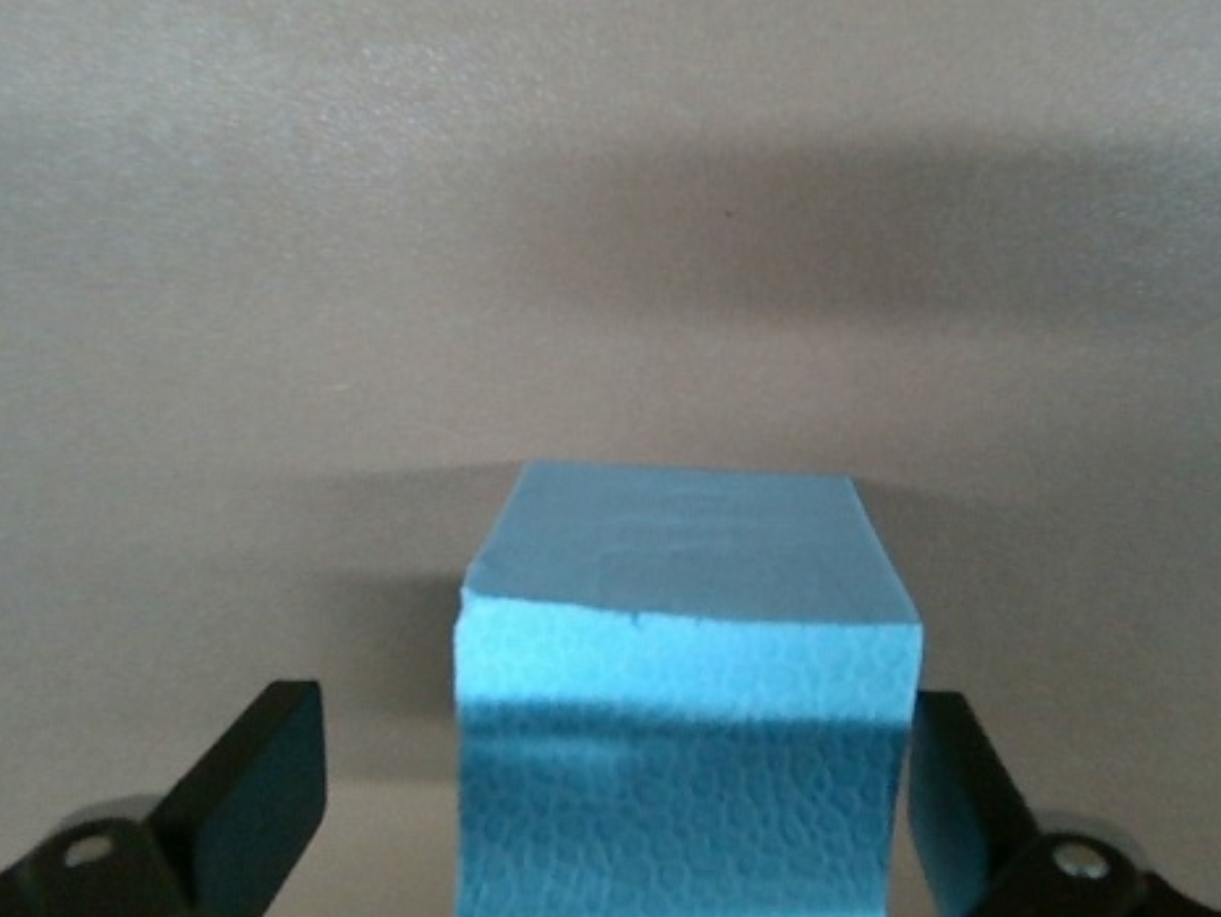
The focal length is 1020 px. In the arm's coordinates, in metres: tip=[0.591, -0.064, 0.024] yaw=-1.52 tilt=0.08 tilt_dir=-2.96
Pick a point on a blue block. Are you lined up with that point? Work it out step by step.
Blue block: at (693, 643)
Going straight down, the gripper lands at: (617, 751)
Offset right in the image ≈ 0.012 m
Offset up in the image ≈ 0.034 m
Image right, in the arm's axes = (cos(yaw), sin(yaw)) = (cos(-1.52), sin(-1.52)) = (0.051, -0.999)
Image up, in the arm's axes = (-sin(yaw), cos(yaw)) = (0.999, 0.051)
Move = offset right · image right + offset up · image up = 0.012 · (0.051, -0.999) + 0.034 · (0.999, 0.051) = (0.035, -0.010) m
Goal = tip + move = (0.591, -0.064) + (0.035, -0.010) = (0.626, -0.074) m
Distance to move = √(0.035² + (-0.010)²) = 0.036 m
Lined up (within 0.02 m)? 0.036 ≥ 0.02, so no
